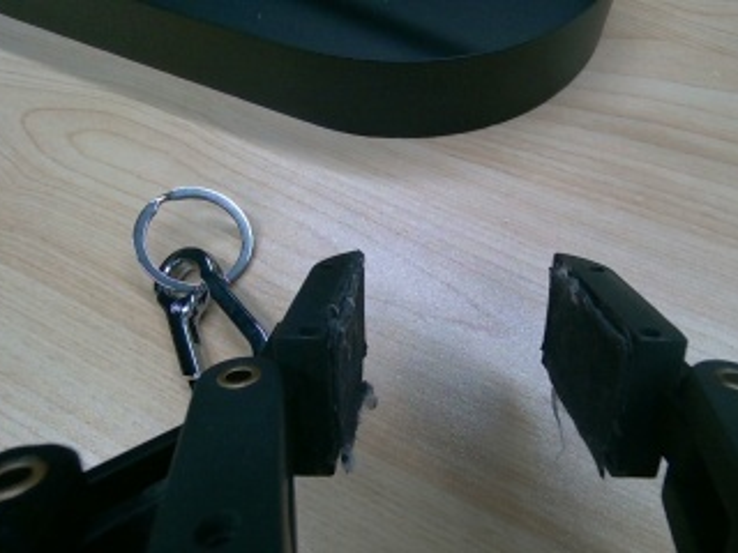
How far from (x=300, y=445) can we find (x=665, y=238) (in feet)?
0.385

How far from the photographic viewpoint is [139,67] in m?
0.187

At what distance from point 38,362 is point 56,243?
0.037 metres

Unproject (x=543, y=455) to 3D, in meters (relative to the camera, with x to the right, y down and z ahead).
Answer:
(0.040, 0.041, 0.112)

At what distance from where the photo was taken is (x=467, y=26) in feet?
0.593

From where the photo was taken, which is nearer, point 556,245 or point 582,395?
point 582,395

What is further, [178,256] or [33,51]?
[33,51]

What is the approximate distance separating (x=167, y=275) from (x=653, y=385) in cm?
11.7

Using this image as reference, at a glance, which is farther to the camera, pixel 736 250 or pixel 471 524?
pixel 736 250

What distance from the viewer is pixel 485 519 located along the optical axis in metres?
0.107

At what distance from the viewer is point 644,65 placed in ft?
0.551

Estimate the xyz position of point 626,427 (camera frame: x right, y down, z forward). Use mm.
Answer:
(38, 22, 70)

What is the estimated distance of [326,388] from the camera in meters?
0.073

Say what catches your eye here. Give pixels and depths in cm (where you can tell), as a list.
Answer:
- small dark clip (199, 305): 13.4 cm
- silver split ring (192, 238)

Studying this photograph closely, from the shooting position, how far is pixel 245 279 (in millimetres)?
141

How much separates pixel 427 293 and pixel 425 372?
22 millimetres

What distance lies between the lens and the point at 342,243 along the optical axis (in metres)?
0.144

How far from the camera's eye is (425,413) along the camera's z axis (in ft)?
0.390
